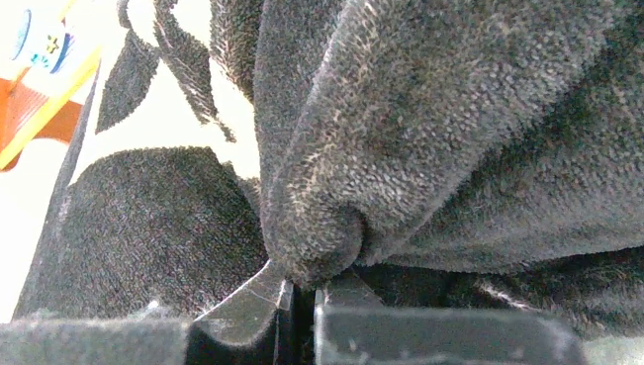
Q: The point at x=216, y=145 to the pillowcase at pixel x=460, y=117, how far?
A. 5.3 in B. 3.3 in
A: B
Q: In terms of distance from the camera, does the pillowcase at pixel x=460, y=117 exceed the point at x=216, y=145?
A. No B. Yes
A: A
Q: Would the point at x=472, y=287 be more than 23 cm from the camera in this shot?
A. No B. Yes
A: A
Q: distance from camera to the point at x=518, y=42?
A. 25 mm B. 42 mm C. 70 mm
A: C
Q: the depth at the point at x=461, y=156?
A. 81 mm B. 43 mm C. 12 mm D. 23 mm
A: A
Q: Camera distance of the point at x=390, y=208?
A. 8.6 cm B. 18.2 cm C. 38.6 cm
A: A
